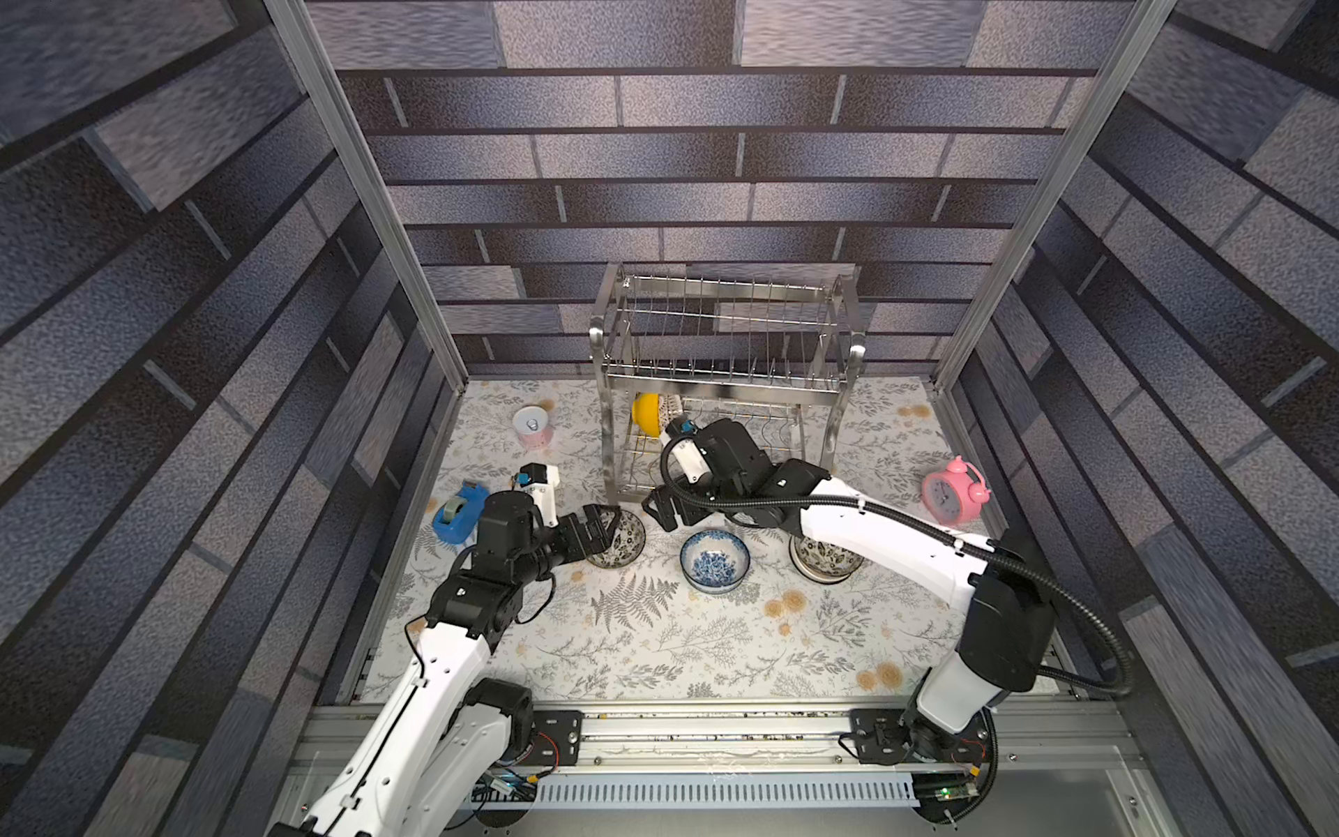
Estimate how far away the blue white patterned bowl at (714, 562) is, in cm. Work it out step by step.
Edges: (680, 562), (749, 562)
Physical size: about 12.0 cm
Size in the image = 749 - 680 = 69 px
Focal length: about 510 px
Distance from the camera = focal length * physical size / size in the image = 510 * 12.0 / 69 = 88.7 cm
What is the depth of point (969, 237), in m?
1.00
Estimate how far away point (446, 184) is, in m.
0.91
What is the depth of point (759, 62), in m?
0.78
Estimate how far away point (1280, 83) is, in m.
0.56
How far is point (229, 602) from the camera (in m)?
0.63
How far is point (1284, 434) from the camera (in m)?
0.56
